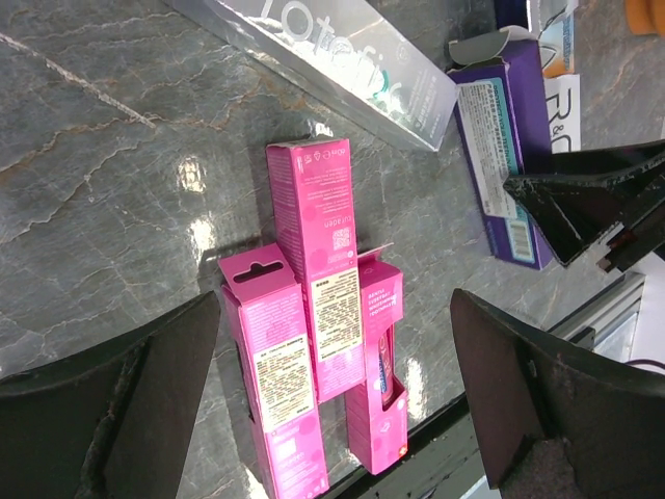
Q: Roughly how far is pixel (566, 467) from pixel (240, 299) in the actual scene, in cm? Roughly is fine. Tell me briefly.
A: distance from pixel (566, 467) to pixel (240, 299) is roughly 16 centimetres
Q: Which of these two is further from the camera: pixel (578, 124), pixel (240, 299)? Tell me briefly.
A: For pixel (578, 124) versus pixel (240, 299), the deeper object is pixel (578, 124).
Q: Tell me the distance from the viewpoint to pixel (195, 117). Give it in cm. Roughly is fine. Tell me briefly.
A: The distance from the camera to pixel (195, 117) is 20 centimetres.
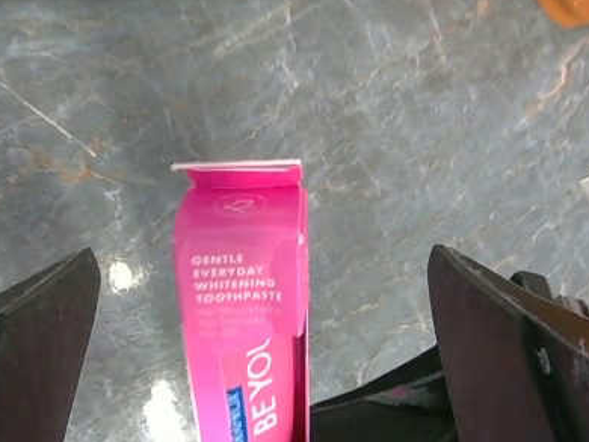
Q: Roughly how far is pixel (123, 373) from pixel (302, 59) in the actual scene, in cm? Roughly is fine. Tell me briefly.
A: distance from pixel (123, 373) to pixel (302, 59) is roughly 23 centimetres
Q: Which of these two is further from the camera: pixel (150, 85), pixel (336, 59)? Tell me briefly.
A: For pixel (150, 85) versus pixel (336, 59), the deeper object is pixel (336, 59).
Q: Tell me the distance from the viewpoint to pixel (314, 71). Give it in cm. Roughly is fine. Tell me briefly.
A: The distance from the camera to pixel (314, 71) is 40 centimetres.
